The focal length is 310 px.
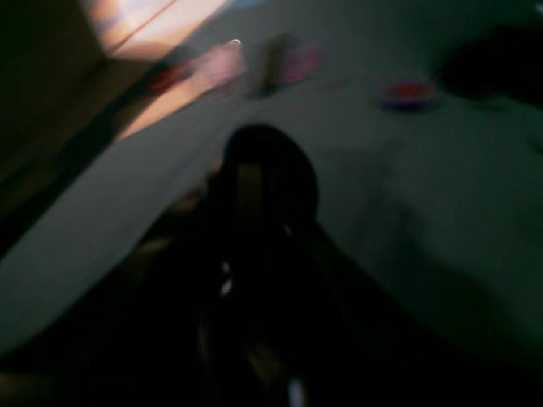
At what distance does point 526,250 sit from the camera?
10.58 inches

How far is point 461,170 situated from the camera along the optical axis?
317mm

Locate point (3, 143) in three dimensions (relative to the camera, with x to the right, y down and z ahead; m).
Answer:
(-0.394, -0.089, 0.413)

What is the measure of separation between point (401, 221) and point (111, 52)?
0.563 meters

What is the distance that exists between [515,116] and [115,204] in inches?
17.61

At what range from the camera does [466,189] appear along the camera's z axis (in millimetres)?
306

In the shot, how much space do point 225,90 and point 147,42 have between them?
0.775ft

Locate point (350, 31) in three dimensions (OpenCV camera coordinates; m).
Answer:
(0.116, -0.255, 0.469)

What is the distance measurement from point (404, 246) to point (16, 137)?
0.539 meters

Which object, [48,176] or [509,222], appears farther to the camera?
[48,176]

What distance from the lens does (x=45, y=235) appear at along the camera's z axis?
1.117 ft

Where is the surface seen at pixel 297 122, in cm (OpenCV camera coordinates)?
(3.1, -9.9, 38.3)

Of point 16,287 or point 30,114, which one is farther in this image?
point 30,114

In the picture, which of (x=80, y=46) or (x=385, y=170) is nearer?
(x=385, y=170)

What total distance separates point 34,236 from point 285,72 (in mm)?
391

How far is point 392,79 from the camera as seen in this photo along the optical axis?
15.75 inches

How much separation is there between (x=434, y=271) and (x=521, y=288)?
0.198ft

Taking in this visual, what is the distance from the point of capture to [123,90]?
1.544 ft

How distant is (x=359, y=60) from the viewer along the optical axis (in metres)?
0.430

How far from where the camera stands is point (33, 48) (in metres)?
0.420

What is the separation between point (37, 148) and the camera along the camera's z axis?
0.423 metres
